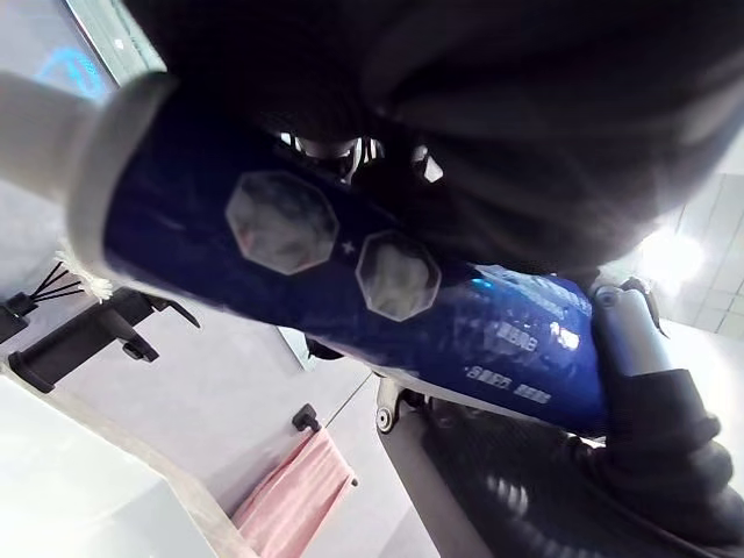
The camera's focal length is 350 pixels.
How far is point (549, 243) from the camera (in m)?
0.07
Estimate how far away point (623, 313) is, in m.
0.10
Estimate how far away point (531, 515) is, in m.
0.10
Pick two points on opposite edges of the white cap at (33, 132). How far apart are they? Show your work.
Actual size ≈ 1.8 cm
Edges: (15, 182), (50, 88)
Size in pixels = √((50 - 15)² + (182 - 88)²) = 100 px
